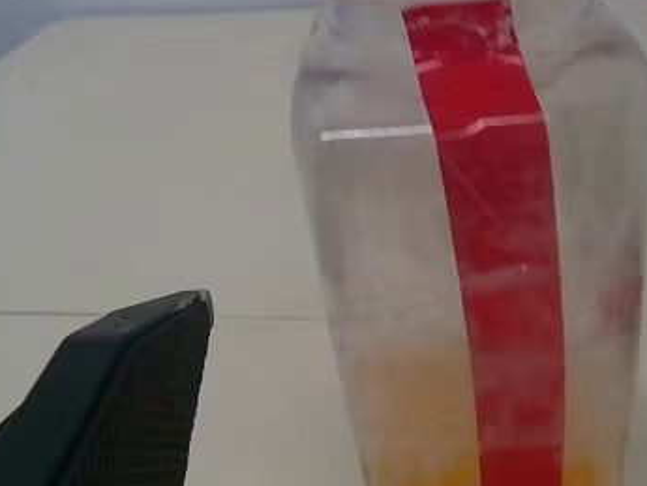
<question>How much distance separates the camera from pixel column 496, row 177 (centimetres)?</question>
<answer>7.9</answer>
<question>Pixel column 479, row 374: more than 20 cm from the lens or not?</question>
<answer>Nope</answer>
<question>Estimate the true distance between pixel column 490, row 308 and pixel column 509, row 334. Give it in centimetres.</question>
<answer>0.4</answer>
